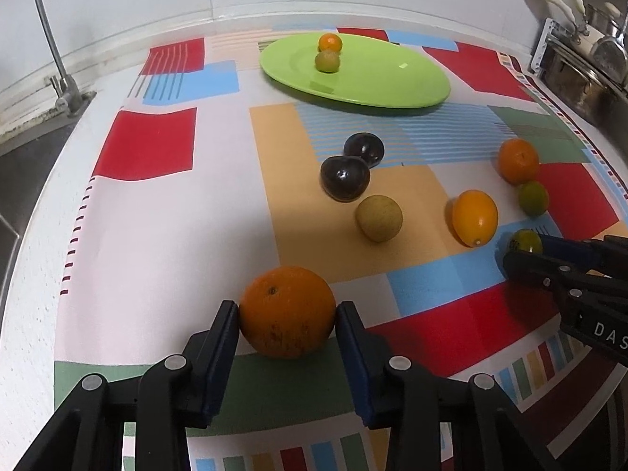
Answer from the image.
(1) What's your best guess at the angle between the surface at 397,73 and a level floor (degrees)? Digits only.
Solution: 7
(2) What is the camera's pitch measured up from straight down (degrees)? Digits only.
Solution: 35
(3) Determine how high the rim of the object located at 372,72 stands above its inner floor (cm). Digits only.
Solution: 1.6
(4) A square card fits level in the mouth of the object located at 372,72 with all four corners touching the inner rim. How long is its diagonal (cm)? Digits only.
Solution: 19.5
